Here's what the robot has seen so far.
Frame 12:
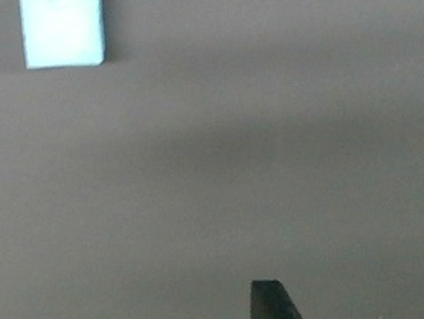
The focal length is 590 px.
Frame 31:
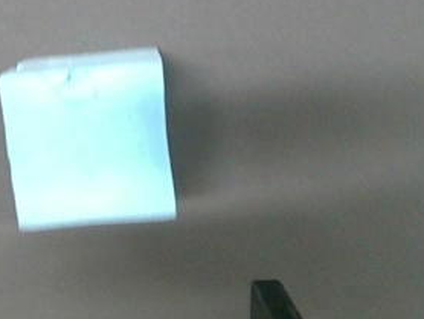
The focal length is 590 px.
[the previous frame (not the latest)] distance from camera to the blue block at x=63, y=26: 445 mm.
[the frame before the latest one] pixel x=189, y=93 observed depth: 548 mm.
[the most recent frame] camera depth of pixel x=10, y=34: 251 mm.
